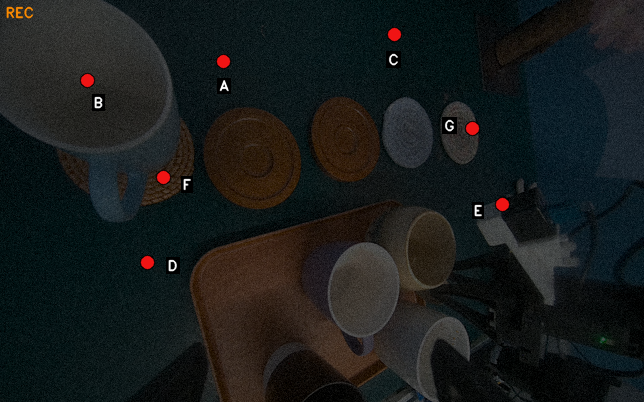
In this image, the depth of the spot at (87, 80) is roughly 15.6 centimeters.
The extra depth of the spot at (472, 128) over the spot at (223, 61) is 17.3 centimeters.
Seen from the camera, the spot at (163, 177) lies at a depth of 22.4 centimeters.
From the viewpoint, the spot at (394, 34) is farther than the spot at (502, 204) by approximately 14.7 centimeters.
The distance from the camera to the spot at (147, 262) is 22.2 centimeters.
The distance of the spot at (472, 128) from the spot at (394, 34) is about 21.9 centimeters.
